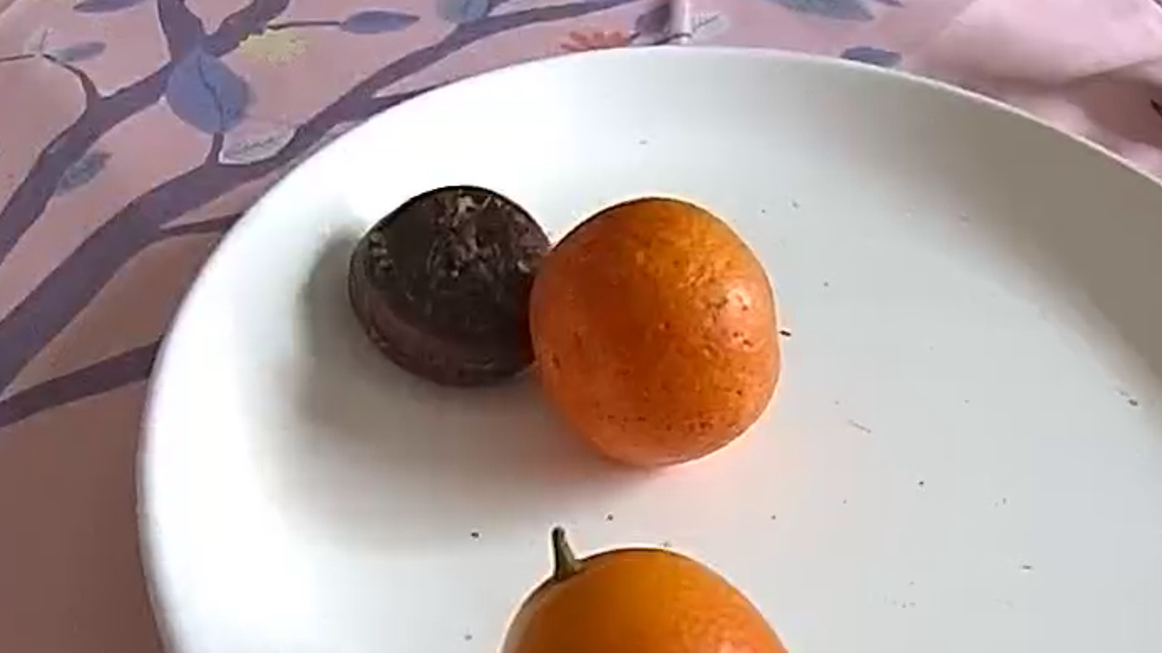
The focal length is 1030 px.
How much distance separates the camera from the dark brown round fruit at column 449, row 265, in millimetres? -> Approx. 188 millimetres
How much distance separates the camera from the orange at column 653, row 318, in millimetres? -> Approx. 163 millimetres
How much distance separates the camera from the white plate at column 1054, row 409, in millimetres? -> Approx. 220 millimetres
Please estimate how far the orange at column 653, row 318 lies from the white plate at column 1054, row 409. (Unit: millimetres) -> Approx. 107 millimetres
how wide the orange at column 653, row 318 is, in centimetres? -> Approx. 4.1 centimetres
